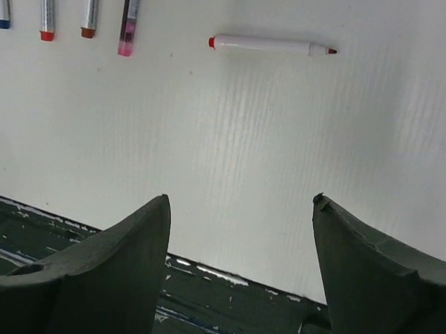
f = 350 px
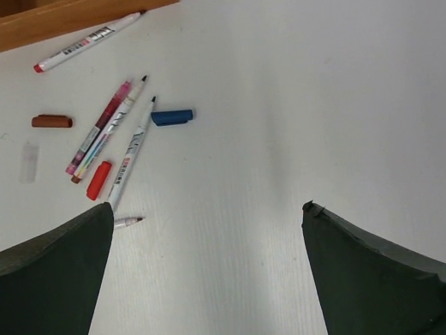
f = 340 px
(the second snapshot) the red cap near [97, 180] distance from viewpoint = 34 cm
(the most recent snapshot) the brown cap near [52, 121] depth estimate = 35 cm
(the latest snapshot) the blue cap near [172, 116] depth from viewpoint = 34 cm
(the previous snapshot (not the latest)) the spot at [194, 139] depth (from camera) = 28 cm
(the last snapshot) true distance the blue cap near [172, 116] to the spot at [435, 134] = 26 cm
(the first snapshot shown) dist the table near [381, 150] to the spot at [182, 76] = 15 cm
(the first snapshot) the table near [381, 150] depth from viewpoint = 23 cm
